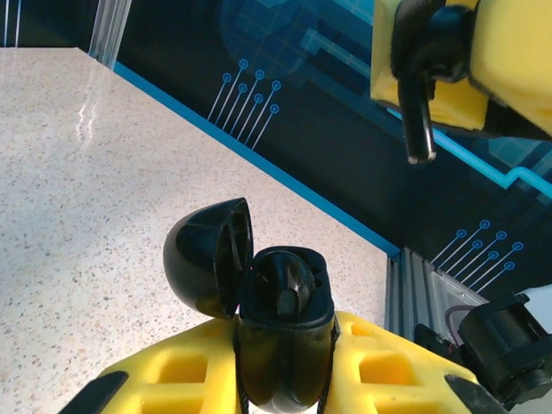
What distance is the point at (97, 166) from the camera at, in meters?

0.435 meters

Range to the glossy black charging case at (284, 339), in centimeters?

6.5 centimeters

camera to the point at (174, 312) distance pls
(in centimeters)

33.2 centimeters

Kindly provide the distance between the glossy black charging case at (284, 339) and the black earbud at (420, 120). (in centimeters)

5.6 centimeters

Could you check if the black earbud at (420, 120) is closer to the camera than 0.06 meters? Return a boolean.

false

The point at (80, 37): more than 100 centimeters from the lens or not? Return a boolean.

false

